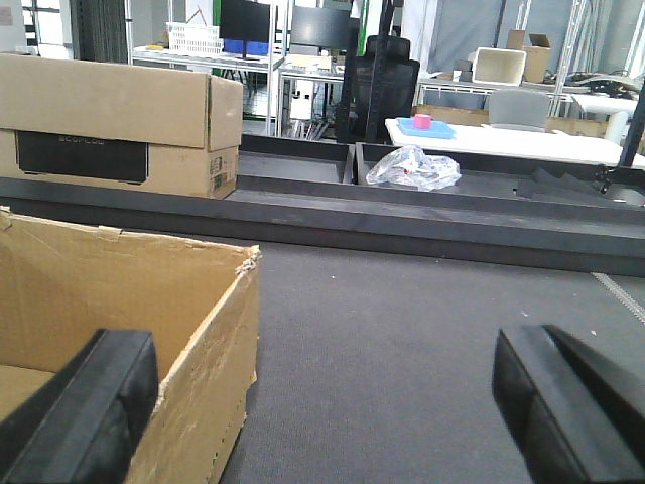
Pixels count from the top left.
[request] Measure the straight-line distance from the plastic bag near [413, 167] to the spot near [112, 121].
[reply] 1.012 metres
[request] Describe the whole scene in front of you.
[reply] Two dark gripper fingers reach in from the lower corners over a dark grey surface, with an open cardboard box on the left. Behind it are another cardboard box and a crumpled clear plastic bag on a dark ledge. Further back are tables, monitors, a black office chair and windows.
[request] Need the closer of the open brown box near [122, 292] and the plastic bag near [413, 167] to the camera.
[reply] the open brown box
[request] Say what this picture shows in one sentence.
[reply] An open cardboard box stands on a dark surface in front of your gripper, with another cardboard box and cluttered tables further back.
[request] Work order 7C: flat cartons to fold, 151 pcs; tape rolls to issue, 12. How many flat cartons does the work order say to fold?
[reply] The work order says to fold 151 pcs.
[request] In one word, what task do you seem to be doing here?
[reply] Packing
